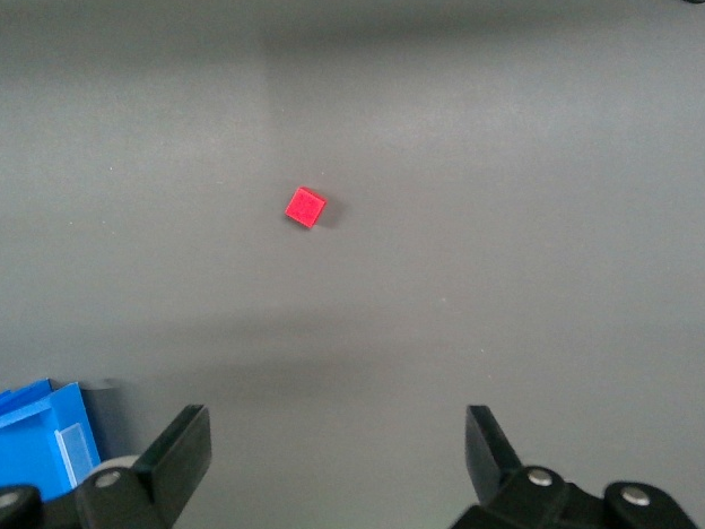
I'd like the distance from the camera to the spot at (268, 88).
1) 526 mm
2) 1142 mm
3) 243 mm
1

I'd like the distance from the camera to the spot at (463, 94).
1) 1767 mm
2) 954 mm
3) 515 mm
4) 3273 mm
3

I'd like the distance from the camera to the spot at (475, 448).
1) 34 mm
2) 68 mm
3) 136 mm
4) 17 mm
3

I'd like the distance from the camera to the spot at (102, 188).
1) 1092 mm
2) 146 mm
3) 285 mm
4) 558 mm
4

I'd like the distance from the camera to the spot at (26, 127).
1) 550 mm
2) 220 mm
3) 348 mm
4) 871 mm
1

I'd like the distance from the camera to the spot at (37, 98).
1) 283 mm
2) 147 mm
3) 543 mm
4) 76 mm
3

